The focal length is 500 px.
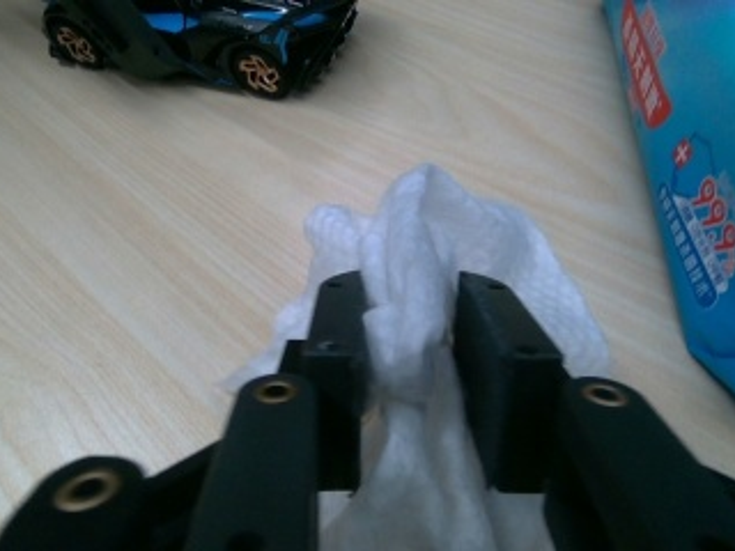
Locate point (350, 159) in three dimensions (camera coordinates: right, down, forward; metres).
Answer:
(-0.006, -0.041, 0.178)

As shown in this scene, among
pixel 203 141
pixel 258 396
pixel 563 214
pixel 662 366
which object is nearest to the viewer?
pixel 258 396

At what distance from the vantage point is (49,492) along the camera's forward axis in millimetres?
52

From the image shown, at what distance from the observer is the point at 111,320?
5.69 inches

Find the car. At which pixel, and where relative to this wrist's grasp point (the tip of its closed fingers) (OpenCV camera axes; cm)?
[207, 35], offset (-6.7, -9.9, 7.3)

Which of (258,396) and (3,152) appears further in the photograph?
(3,152)

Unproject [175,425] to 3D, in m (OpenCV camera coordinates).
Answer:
(-0.049, 0.038, 0.125)

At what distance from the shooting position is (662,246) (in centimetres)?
15.0

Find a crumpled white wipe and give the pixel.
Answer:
[414, 251]

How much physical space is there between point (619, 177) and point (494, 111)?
0.168 ft

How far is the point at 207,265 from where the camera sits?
15.4cm

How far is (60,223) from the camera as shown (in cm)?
16.8

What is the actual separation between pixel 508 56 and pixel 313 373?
18.5 cm

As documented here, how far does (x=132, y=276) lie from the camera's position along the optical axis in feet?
0.503

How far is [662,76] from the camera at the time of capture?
0.476ft

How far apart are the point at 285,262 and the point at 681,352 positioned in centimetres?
11.2

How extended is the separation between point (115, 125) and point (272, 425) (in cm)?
18.0

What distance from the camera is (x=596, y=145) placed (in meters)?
0.176

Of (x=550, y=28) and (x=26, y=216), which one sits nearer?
(x=26, y=216)
